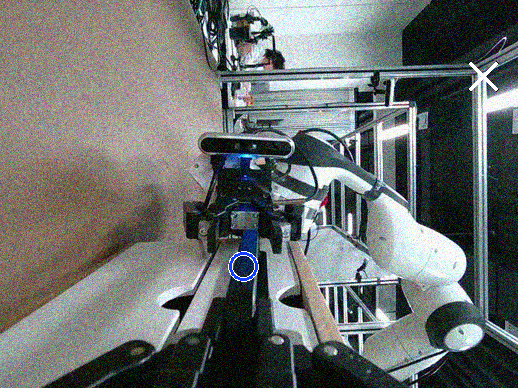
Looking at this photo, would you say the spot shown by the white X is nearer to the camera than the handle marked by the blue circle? Nope
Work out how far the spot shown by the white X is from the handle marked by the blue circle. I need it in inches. 66.0 inches
